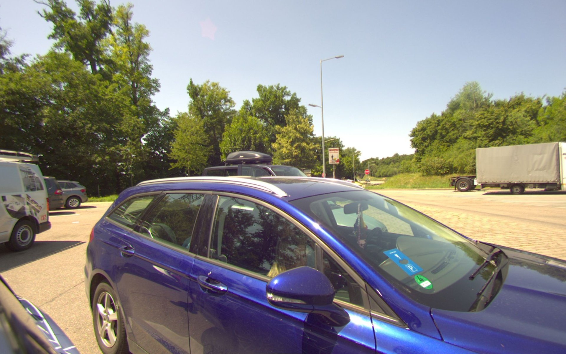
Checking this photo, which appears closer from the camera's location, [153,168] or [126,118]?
[126,118]

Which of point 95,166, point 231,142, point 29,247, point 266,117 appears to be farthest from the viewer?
point 266,117

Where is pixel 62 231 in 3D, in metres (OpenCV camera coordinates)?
(-6.53, 1.62, 8.91)

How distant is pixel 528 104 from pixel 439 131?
417 inches

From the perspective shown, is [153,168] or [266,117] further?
[266,117]

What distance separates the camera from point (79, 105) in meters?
27.2

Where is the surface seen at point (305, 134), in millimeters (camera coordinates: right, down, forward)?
(2302, -3475, 25486)

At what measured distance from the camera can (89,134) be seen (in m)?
25.3

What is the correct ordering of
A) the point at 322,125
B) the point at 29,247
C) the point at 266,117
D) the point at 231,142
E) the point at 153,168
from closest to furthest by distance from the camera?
the point at 29,247, the point at 322,125, the point at 231,142, the point at 153,168, the point at 266,117

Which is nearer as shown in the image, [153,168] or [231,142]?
[231,142]

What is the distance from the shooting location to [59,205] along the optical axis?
1335cm

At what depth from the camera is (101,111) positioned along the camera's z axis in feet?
87.5

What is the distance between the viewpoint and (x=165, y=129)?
3957cm

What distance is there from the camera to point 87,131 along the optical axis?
25384mm

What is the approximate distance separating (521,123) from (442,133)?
33.0ft

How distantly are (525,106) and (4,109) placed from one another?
55.4 metres

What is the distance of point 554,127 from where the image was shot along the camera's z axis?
105ft

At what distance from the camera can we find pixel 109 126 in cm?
2567

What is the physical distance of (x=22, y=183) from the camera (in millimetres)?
6456

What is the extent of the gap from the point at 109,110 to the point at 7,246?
27039 millimetres

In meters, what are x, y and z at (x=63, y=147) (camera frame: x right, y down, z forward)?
(-17.97, -2.27, 24.59)

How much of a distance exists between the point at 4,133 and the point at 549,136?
48.7 meters

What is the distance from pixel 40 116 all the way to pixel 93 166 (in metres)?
7.24
